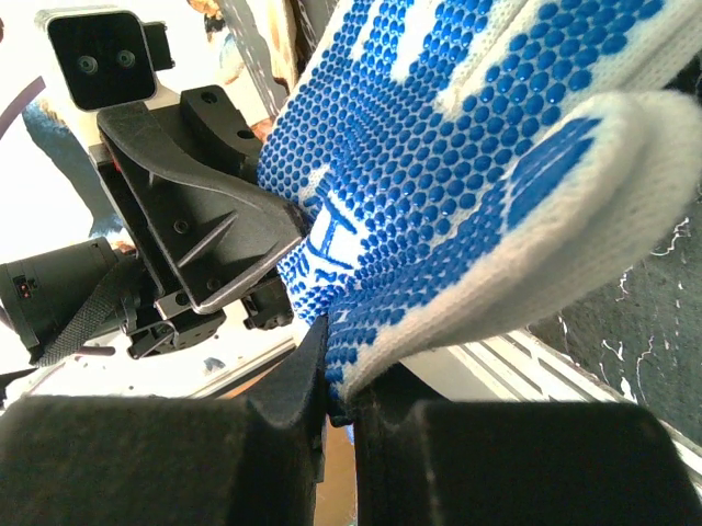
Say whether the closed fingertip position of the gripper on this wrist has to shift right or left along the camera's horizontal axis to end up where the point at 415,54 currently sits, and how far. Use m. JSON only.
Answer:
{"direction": "right", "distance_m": 0.020}

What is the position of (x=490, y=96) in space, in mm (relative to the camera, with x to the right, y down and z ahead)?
(34, -42, 105)

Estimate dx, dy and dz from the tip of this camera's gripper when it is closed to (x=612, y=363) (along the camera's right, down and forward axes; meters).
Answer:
(0.114, 0.021, 0.032)

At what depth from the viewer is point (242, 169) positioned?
18.1 centimetres

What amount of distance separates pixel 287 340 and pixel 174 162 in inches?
28.97

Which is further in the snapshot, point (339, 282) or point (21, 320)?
point (21, 320)

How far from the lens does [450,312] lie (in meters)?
0.080

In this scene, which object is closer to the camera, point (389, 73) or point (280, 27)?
point (389, 73)

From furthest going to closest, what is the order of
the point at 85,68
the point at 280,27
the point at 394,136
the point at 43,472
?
the point at 280,27 → the point at 85,68 → the point at 394,136 → the point at 43,472

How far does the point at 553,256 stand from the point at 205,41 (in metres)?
0.749

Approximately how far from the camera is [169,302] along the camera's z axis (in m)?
0.192

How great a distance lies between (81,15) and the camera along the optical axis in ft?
0.643

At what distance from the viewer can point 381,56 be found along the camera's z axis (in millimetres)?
129

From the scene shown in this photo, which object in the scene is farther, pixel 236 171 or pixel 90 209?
pixel 90 209

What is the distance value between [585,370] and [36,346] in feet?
0.939

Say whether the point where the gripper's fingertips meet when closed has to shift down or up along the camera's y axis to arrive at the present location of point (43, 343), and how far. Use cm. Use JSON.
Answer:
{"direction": "down", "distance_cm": 2.2}

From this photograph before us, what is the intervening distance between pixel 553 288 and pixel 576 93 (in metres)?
0.047

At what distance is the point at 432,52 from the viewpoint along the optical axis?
0.385 feet

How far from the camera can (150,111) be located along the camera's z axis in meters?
0.210

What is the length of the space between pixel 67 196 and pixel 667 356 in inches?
30.84

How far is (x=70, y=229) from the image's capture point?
0.692m

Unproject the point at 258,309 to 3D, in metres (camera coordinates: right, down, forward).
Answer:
(-0.101, 0.045, 0.464)

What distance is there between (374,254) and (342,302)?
1.7 centimetres

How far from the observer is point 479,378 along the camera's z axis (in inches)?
13.78

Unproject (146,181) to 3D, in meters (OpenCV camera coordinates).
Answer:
(-0.091, -0.038, 0.189)

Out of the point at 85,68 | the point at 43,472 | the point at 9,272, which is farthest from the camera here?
the point at 9,272

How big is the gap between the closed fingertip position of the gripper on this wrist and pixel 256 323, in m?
0.331
